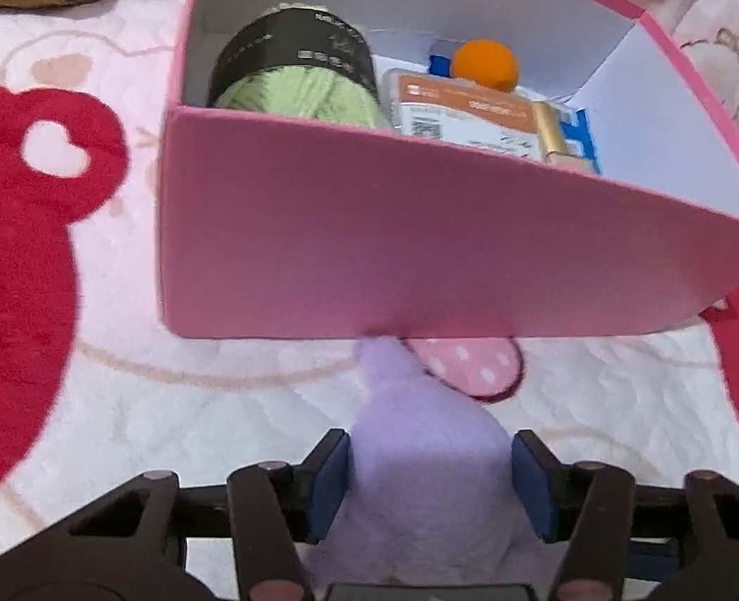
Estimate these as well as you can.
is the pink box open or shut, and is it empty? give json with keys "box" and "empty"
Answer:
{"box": "open", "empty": false}
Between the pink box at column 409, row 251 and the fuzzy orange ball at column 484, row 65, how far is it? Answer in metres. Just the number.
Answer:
0.171
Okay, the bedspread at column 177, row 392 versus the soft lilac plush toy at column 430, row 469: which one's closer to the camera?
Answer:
soft lilac plush toy
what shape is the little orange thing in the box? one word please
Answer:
round
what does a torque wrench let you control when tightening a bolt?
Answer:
how tight it gets
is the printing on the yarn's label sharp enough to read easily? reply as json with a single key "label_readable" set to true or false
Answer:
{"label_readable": false}
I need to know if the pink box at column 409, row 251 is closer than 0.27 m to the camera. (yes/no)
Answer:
Yes
